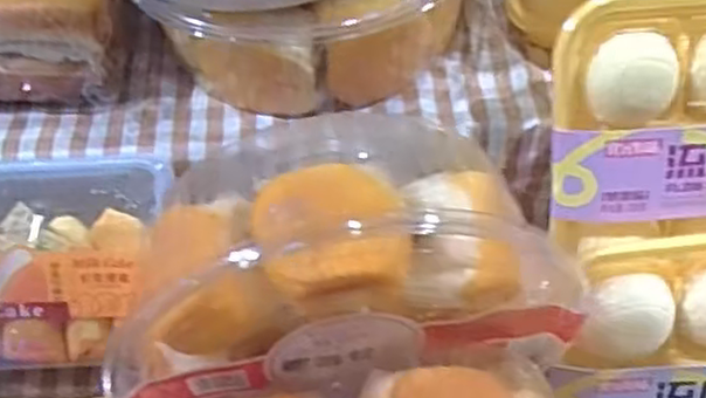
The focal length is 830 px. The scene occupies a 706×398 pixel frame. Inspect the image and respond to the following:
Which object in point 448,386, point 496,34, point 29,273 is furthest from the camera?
point 496,34

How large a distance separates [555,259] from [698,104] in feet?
0.545

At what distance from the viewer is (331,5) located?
0.504 m

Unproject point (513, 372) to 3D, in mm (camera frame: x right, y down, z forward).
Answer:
(85, 91, 432)

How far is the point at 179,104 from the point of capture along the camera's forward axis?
0.547 meters

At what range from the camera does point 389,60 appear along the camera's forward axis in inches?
20.19

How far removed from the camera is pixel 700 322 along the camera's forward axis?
1.569 ft

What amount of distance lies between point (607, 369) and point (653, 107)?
0.155 m

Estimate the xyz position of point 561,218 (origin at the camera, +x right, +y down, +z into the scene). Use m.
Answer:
(0.128, 0.012, 0.510)

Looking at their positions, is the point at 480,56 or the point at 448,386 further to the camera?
the point at 480,56

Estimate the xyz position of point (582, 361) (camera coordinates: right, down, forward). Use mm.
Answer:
(134, 95, 481)

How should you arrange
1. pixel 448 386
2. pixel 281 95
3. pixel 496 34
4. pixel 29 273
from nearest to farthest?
pixel 448 386, pixel 29 273, pixel 281 95, pixel 496 34

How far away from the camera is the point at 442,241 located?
389mm

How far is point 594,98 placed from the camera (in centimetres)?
49.2

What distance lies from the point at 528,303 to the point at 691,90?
0.607ft

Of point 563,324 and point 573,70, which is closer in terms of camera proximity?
point 563,324

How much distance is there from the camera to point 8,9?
0.506m

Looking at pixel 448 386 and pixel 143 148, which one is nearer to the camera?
pixel 448 386

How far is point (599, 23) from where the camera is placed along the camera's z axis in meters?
0.487

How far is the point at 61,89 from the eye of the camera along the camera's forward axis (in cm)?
53.6

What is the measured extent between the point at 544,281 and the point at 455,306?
45 millimetres

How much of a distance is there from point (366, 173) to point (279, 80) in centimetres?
15.1

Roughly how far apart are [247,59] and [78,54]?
10.7cm
